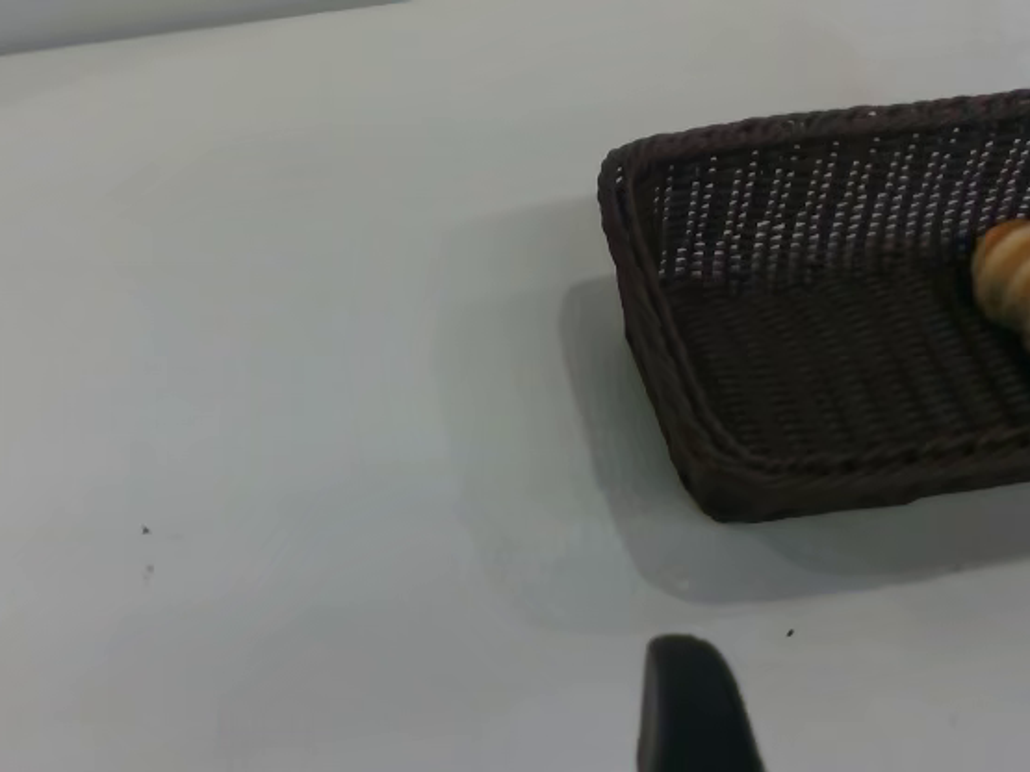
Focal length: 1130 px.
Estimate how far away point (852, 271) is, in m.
0.60
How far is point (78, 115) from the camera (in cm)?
68.3
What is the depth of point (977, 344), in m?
0.57
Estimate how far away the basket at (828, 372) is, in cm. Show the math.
Real size ≈ 18.6 cm
Edge pixels: (818, 114), (861, 507)
Size in pixels = sqrt((861 - 818)^2 + (507 - 114)^2) = 395 px
Distance = focal length * real size / size in pixels = 1130 * 18.6 / 395 = 53.2 cm
